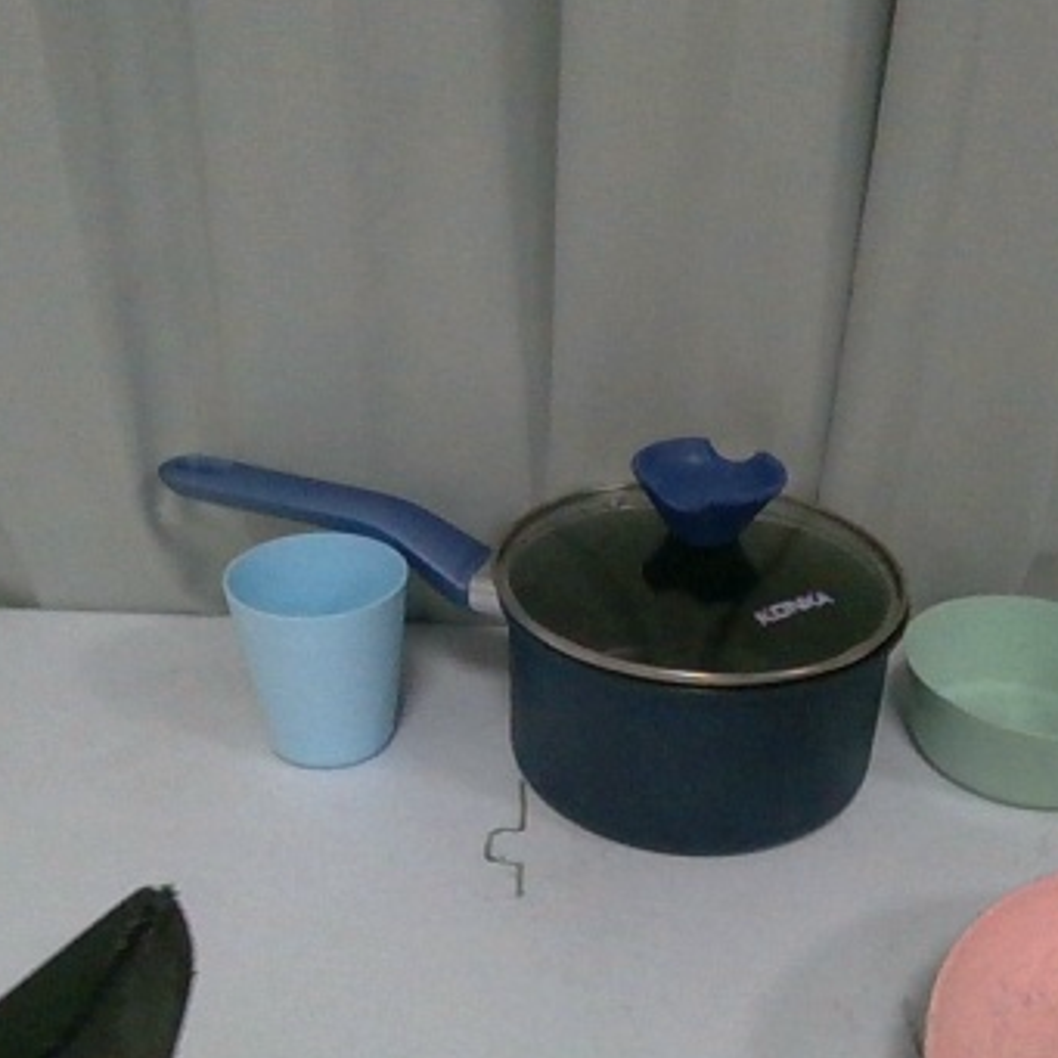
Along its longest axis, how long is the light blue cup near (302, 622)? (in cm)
10.2

